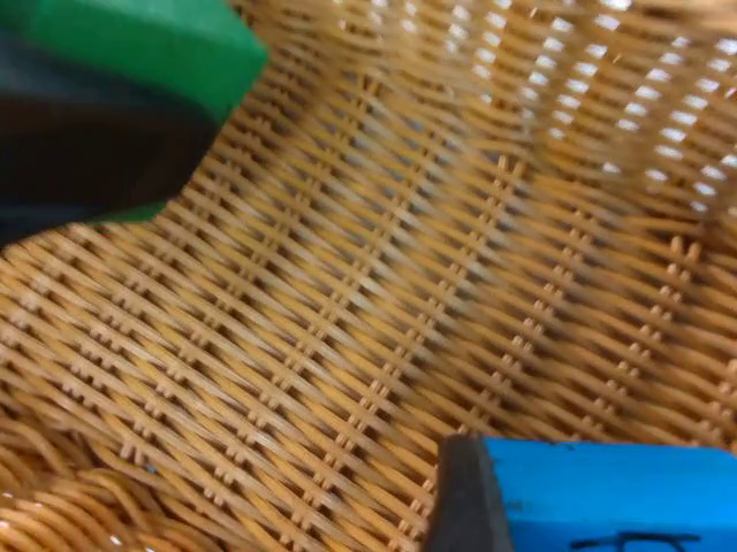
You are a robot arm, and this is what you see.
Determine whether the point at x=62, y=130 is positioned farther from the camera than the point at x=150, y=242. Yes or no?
no
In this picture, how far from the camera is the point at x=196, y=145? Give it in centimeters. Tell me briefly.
About 12.6 centimetres from the camera.
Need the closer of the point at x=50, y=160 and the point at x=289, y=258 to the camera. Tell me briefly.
The point at x=50, y=160 is closer to the camera.
